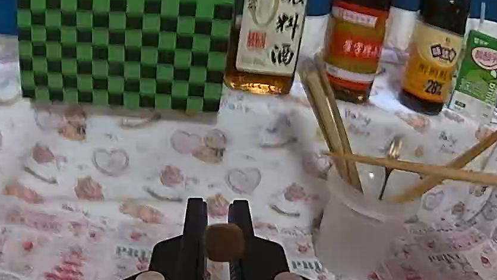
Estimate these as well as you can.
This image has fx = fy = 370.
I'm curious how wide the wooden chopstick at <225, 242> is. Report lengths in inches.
Around 0.4 in across.
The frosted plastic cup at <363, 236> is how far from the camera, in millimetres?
Around 301 mm.
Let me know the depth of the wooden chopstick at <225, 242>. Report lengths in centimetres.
About 9.3 cm.
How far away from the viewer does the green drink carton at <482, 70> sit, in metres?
It's 0.363 m away.
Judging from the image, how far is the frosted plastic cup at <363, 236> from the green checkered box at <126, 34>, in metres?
Around 0.269 m, point to point.
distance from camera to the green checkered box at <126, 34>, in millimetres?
Looks like 269 mm.
